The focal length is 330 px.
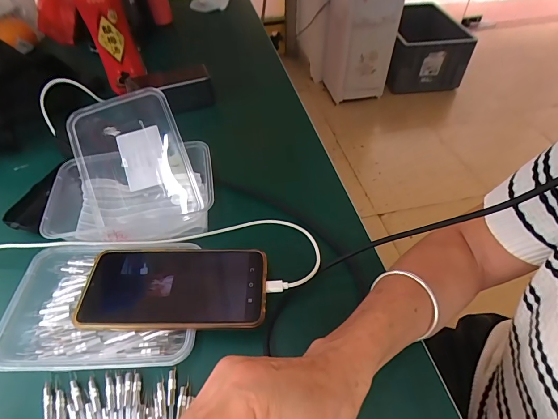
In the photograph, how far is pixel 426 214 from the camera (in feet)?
4.57

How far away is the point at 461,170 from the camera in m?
1.57

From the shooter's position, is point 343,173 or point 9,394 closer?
point 9,394

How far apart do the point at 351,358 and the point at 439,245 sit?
0.17m

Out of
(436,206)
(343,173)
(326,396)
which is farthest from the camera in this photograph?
(343,173)

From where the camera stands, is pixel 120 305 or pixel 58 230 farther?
pixel 58 230

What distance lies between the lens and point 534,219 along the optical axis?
0.27 meters

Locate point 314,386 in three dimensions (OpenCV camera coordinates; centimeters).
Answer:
(2.0, 10.1, 19.0)

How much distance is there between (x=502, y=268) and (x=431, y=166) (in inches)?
56.39

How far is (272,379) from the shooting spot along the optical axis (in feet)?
0.58

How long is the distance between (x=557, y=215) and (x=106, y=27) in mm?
630

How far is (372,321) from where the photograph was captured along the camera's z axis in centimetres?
24.9

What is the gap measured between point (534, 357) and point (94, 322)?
356mm

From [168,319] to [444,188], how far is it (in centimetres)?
144.2

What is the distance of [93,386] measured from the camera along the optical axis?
288mm

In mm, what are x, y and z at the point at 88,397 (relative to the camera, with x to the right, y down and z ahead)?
(-162, 160, 283)

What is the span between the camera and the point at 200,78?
1.836 ft

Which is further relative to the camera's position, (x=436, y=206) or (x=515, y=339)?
(x=436, y=206)

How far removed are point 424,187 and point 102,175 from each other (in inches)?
54.36

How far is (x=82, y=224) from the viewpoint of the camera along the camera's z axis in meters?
0.38

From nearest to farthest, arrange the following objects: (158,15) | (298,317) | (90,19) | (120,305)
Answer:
(120,305)
(298,317)
(90,19)
(158,15)

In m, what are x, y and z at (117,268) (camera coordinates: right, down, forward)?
(-0.154, 0.056, 0.318)

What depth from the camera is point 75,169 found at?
0.40 metres
